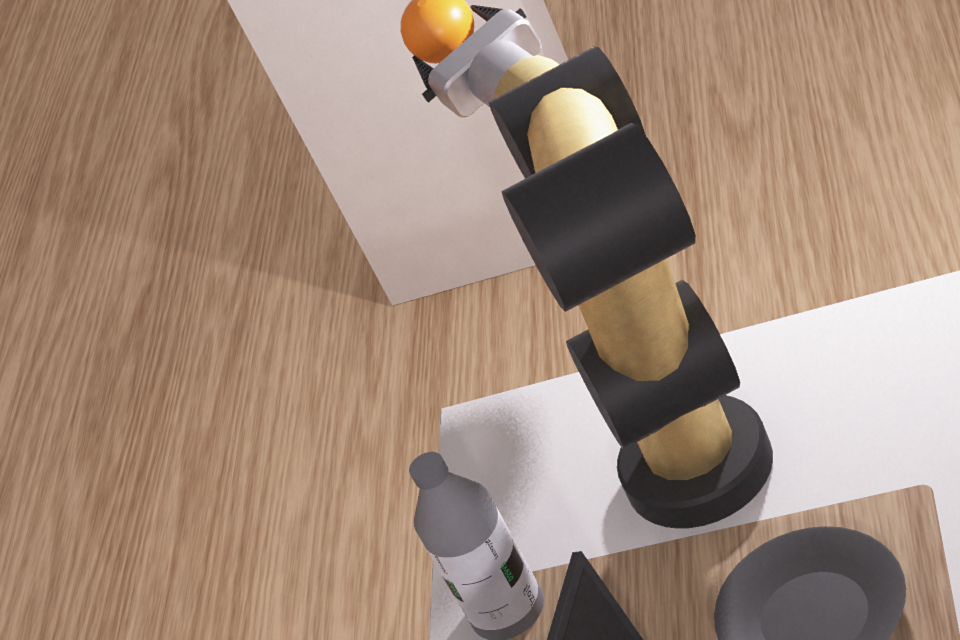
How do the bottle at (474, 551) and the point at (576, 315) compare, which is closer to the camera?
The bottle at (474, 551).

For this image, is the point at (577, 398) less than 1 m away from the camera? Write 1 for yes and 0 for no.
0

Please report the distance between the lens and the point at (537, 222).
Approx. 1.43 m.

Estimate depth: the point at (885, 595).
Approx. 1.55 m.

